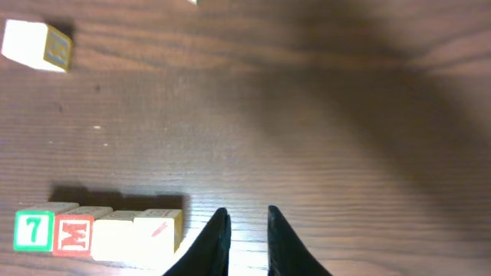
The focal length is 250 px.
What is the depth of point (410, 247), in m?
0.217
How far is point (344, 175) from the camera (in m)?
0.220
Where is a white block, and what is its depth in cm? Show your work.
Pixel: (113, 236)
Endpoints: (93, 234), (133, 236)
Size in the image = sqrt((133 - 93)^2 + (236 - 234)^2) = 40 px
Real size ≈ 3.1 cm
Distance = focal length * real size / size in the image = 250 * 3.1 / 40 = 19.4 cm
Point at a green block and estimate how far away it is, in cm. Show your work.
Pixel: (34, 221)
Endpoints: (32, 251), (35, 211)
Size in the image = sqrt((35 - 32)^2 + (251 - 211)^2) = 40 px
Real size ≈ 3.0 cm
Distance = focal length * real size / size in the image = 250 * 3.0 / 40 = 18.8 cm
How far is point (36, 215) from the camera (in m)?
0.187
